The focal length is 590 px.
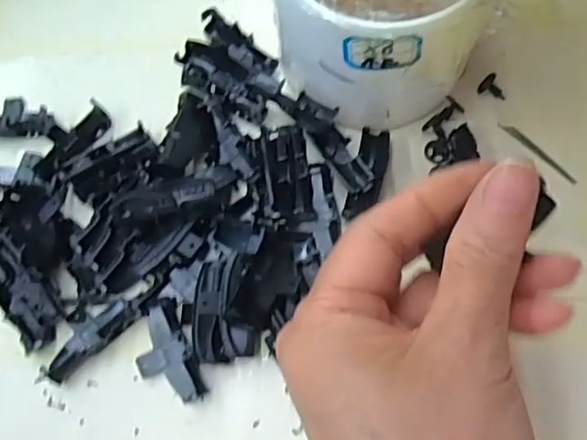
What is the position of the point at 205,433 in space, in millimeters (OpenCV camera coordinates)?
(-34, 82, 226)

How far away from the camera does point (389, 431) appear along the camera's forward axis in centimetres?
13.9

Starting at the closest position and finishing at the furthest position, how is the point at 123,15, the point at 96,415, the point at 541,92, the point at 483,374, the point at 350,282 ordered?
the point at 483,374, the point at 350,282, the point at 96,415, the point at 541,92, the point at 123,15

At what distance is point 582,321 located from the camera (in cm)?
23.4

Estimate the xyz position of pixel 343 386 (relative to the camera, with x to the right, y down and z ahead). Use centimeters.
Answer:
(1.2, 4.2, 14.7)

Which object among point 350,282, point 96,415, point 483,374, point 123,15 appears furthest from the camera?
point 123,15

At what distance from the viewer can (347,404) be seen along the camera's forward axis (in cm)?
14.5

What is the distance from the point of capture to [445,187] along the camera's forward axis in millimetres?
176

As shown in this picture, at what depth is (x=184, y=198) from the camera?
9.13 inches

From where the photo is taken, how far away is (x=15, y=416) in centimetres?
23.2

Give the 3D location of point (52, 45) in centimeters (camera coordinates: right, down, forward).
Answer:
(-11.8, -8.6, 28.7)

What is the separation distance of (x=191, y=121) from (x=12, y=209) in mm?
88

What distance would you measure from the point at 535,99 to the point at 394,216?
131 mm

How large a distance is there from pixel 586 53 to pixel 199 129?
18.1 centimetres

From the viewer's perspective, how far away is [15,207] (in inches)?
10.15

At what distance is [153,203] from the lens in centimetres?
23.2

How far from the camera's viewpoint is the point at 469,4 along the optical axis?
202mm

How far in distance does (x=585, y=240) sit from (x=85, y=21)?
9.99 inches

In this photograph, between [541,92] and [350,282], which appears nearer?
[350,282]

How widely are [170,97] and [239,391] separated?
134 millimetres

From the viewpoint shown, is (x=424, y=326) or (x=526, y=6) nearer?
(x=424, y=326)

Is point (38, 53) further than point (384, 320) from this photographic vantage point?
Yes
